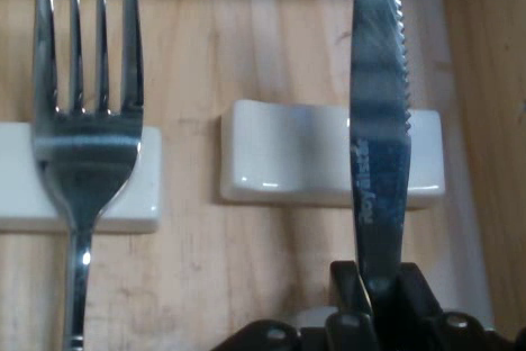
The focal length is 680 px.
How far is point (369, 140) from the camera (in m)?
0.173
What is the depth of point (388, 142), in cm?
17.2
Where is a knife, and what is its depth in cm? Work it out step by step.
Pixel: (378, 134)
Endpoints: (350, 115), (410, 115)
Apparent span = 410 - 350 = 60 px
True span ≈ 1.5 cm
Distance = focal length × true span / apparent span = 680 × 1.5 / 60 = 17.0 cm
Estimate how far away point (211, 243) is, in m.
0.227
